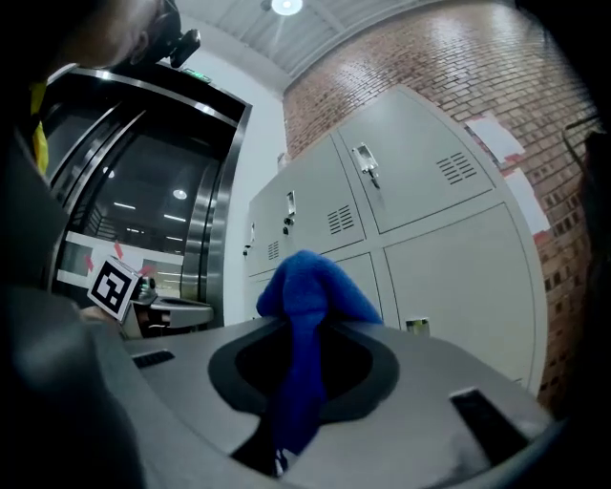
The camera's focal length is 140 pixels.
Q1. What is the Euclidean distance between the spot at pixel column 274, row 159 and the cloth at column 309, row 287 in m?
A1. 1.439 meters

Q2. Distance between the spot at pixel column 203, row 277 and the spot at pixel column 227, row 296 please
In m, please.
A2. I get 0.225 meters.

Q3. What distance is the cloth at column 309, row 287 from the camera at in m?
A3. I'd estimate 0.089 meters.

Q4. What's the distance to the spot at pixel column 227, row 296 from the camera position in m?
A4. Roughly 0.584 meters.

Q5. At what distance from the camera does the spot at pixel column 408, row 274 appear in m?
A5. I'd estimate 0.234 meters.

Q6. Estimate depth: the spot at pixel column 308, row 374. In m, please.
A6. The camera is 0.078 meters from the spot at pixel column 308, row 374.

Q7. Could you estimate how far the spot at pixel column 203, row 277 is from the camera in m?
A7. Close to 0.674 meters.

